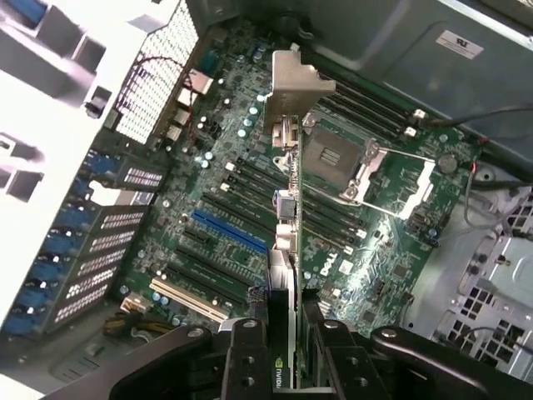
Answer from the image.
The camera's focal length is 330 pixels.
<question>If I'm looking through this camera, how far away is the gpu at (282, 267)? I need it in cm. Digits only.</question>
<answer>15.1</answer>
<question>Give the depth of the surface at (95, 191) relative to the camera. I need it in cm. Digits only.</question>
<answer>23.4</answer>
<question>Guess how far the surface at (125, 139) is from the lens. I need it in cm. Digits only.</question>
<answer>26.0</answer>
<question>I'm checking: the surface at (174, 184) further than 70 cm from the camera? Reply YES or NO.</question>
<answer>NO</answer>
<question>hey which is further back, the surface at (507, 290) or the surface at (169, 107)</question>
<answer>surface at (169, 107)</answer>
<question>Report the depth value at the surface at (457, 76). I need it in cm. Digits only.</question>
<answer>27.1</answer>
